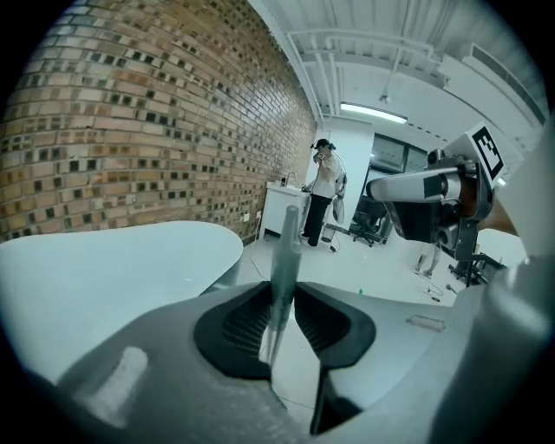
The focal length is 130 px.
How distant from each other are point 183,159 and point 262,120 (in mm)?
894

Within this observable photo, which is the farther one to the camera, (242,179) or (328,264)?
(328,264)

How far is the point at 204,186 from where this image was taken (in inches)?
33.89

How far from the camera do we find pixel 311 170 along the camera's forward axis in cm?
304.0

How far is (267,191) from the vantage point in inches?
65.91

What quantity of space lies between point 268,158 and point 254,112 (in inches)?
21.65

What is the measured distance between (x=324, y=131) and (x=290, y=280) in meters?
3.548

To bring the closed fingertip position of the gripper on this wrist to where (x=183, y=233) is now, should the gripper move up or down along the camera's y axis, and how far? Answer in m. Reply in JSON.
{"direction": "down", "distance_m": 0.045}

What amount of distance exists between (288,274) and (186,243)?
88.3 centimetres

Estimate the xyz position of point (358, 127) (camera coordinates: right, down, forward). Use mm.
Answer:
(1824, -2103, 2405)

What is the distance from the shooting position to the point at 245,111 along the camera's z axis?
0.916 meters

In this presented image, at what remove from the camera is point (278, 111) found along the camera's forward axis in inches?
51.02

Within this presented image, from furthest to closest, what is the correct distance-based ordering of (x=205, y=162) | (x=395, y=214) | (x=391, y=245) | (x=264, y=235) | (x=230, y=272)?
(x=391, y=245) > (x=264, y=235) > (x=205, y=162) > (x=230, y=272) > (x=395, y=214)

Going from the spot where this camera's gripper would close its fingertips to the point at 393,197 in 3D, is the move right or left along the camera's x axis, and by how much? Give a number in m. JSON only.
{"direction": "right", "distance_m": 0.108}

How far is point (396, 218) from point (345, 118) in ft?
11.789

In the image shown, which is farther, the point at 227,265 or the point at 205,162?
the point at 205,162

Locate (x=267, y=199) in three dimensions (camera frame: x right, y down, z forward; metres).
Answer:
(-0.160, -0.245, 1.700)

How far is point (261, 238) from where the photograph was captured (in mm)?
1882

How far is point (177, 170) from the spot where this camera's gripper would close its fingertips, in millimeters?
888

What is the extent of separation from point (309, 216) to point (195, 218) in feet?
5.003

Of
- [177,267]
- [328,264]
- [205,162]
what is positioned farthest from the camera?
[328,264]

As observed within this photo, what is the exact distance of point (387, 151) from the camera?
2.420 m

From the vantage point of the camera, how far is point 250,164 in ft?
4.033

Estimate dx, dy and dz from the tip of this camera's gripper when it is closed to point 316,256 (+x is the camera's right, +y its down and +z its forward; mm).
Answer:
(500, 476, 1648)

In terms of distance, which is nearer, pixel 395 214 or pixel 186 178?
pixel 395 214

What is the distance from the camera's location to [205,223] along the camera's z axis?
834mm

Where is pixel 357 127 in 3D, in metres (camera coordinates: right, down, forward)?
(1.807, -2.106, 2.415)
